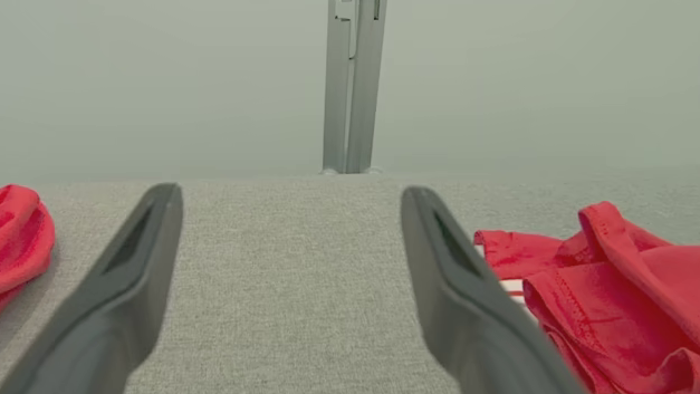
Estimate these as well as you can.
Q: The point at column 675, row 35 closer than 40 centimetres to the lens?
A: no
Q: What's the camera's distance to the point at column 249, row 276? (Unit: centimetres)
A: About 36.3 centimetres.
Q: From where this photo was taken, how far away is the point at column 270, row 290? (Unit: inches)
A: Around 13.8 inches.
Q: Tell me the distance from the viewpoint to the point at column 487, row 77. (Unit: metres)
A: Roughly 0.839 metres.
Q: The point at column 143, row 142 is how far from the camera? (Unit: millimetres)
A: Approximately 781 millimetres.
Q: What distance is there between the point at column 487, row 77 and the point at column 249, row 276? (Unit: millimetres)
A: roughly 595 millimetres
